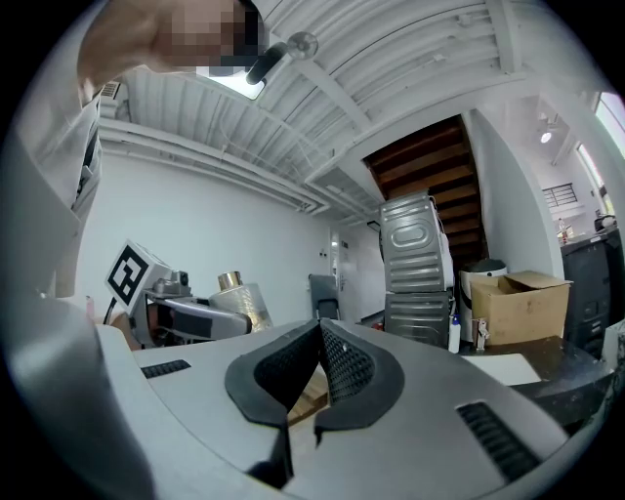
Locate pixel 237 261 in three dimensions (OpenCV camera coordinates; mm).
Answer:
(-979, 160, 1667)

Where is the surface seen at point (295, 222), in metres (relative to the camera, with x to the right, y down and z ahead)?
(-0.377, -0.440, 2.437)

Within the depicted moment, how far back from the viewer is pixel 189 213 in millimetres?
1361

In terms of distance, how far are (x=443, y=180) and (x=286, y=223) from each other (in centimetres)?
228.1

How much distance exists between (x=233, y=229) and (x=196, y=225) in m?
0.449

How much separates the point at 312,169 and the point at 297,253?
4.311 ft

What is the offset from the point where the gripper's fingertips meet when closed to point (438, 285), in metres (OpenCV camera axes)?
(0.876, 0.216, 0.758)

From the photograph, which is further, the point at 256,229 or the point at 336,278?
the point at 336,278

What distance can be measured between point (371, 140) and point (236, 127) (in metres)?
1.510

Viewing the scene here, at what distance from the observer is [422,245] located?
39.45 inches

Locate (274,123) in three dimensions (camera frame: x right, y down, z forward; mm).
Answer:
(-473, -1376, 1302)

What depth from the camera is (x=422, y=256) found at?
99.1cm

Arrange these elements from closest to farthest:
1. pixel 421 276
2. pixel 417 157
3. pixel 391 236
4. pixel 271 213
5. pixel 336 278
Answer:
pixel 421 276 → pixel 391 236 → pixel 417 157 → pixel 271 213 → pixel 336 278

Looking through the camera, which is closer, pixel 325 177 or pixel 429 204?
pixel 429 204

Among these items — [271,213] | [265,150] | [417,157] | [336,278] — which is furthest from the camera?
[336,278]

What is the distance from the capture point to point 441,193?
5.073ft

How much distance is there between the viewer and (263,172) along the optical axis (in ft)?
5.354

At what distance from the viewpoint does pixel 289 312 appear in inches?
79.22

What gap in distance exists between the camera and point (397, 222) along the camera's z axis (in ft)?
3.851

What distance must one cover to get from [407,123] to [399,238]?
3.694 ft

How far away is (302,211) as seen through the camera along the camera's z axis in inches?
100.71

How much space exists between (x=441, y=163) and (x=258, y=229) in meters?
2.476

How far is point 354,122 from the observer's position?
117.5 cm

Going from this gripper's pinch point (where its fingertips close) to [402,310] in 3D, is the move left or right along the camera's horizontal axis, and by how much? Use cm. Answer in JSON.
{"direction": "right", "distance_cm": 67.9}

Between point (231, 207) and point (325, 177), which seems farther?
point (325, 177)

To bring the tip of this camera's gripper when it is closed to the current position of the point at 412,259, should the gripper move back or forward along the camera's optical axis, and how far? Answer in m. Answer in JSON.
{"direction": "forward", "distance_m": 0.934}

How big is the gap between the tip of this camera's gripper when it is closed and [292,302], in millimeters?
2141
